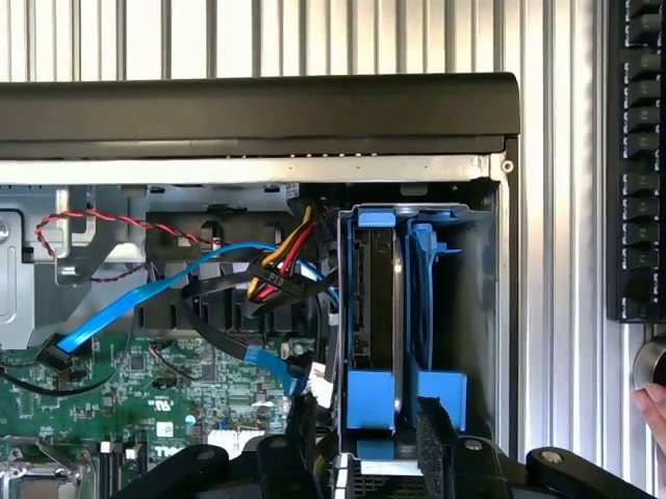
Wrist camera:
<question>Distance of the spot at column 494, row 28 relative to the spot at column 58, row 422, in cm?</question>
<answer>about 48.8 centimetres</answer>
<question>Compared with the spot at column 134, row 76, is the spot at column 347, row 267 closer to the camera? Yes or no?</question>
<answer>yes</answer>
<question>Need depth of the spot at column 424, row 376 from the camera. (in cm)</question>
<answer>about 18.5 centimetres</answer>
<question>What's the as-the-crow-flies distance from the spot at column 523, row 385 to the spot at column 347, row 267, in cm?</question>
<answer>about 23.6 centimetres</answer>
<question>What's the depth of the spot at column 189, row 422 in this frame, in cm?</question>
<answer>about 32.7 centimetres</answer>
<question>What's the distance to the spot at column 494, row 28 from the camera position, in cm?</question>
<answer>about 33.9 centimetres</answer>
